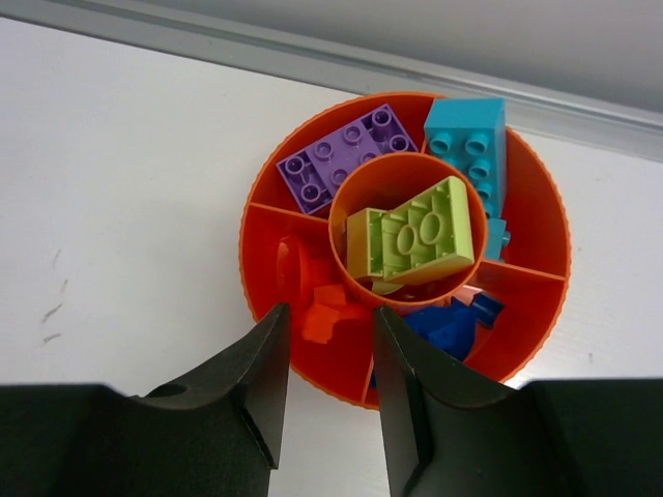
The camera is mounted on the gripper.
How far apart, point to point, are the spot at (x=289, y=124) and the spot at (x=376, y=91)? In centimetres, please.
7 centimetres

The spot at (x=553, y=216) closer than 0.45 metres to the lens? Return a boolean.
true

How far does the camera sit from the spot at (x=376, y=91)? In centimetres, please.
32 centimetres

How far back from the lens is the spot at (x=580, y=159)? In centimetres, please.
28 centimetres

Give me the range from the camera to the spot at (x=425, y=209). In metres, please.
0.17 metres

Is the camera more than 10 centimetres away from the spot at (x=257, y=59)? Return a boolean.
true

